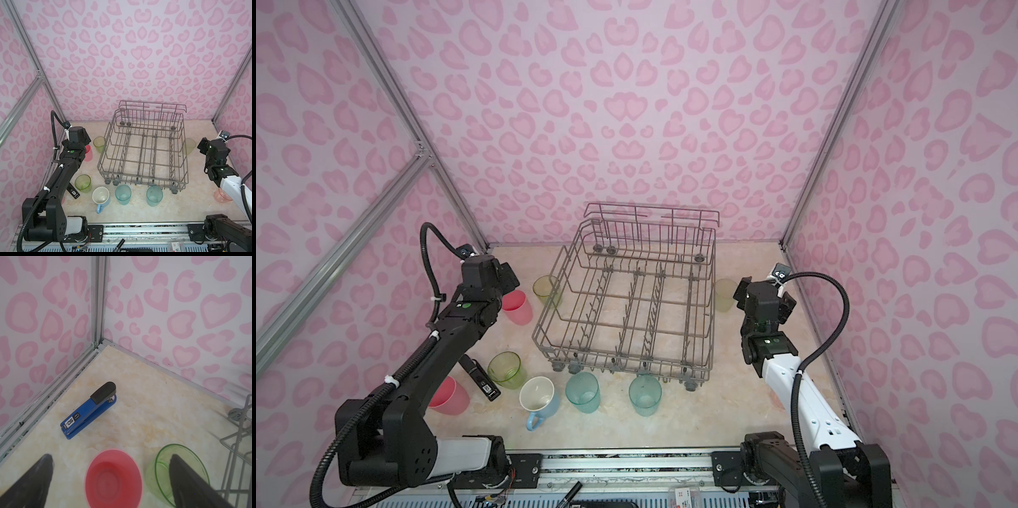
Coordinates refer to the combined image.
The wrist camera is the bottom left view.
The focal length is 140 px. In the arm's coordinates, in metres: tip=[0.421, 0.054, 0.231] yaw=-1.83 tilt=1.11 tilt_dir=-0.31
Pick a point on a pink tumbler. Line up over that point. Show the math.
Pink tumbler: at (114, 478)
Spot straight below the gripper: (94, 484)
Error right in the image ≈ 0.038 m
Error up in the image ≈ 0.009 m
Image right, in the arm's axes = (cos(yaw), sin(yaw)) = (cos(-1.83), sin(-1.83)) = (-0.256, -0.967)
Image up, in the arm's axes = (-sin(yaw), cos(yaw)) = (0.967, -0.256)
Move = error right × image right + error up × image up = 0.038 × (-0.256, -0.967) + 0.009 × (0.967, -0.256) = (-0.001, -0.039) m
Goal = tip + move = (0.421, 0.054) + (-0.001, -0.039) = (0.420, 0.015) m
Length of the move = √((-0.001)² + (-0.039)²) = 0.039 m
Lined up before the move (within 0.02 m)? 0.039 ≥ 0.02, so no
